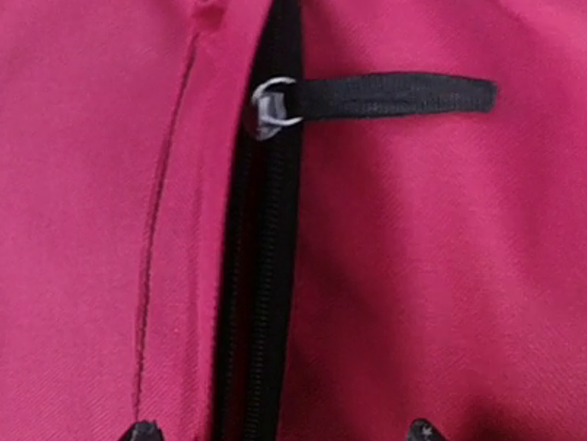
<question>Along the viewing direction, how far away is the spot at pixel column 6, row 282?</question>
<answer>The camera is 14.5 cm from the spot at pixel column 6, row 282.</answer>
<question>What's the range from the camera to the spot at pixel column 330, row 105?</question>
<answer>Its depth is about 11.0 cm.</answer>
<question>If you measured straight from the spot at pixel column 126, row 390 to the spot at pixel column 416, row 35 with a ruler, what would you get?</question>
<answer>Just about 12.3 cm.</answer>
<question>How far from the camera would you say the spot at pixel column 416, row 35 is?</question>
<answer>That's 11.5 cm.</answer>
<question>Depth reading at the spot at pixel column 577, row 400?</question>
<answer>Its depth is about 9.2 cm.</answer>
